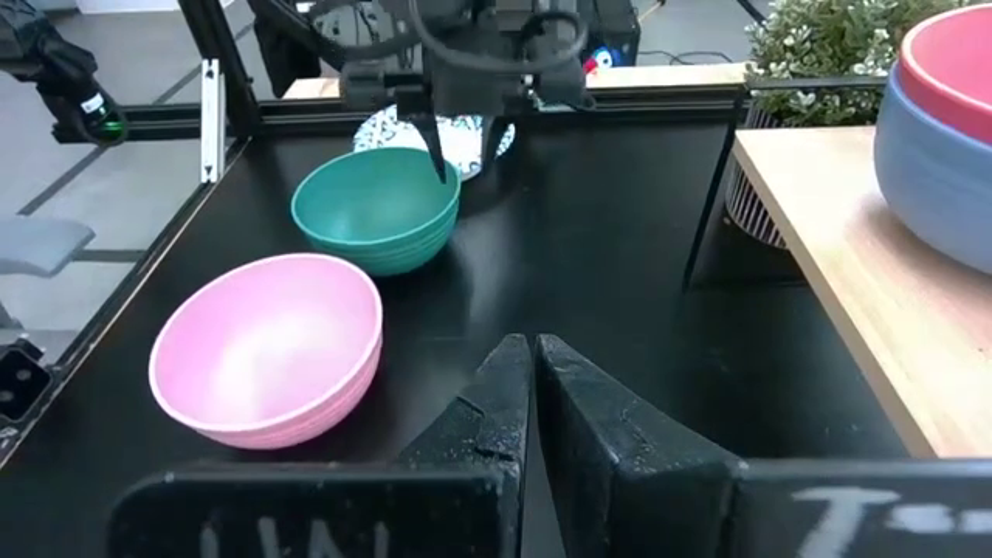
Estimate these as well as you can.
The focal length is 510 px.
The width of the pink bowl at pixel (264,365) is 6 inches.
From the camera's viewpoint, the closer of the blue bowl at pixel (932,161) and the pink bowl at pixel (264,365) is the blue bowl.
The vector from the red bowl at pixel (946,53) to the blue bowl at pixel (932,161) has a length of 3 inches.
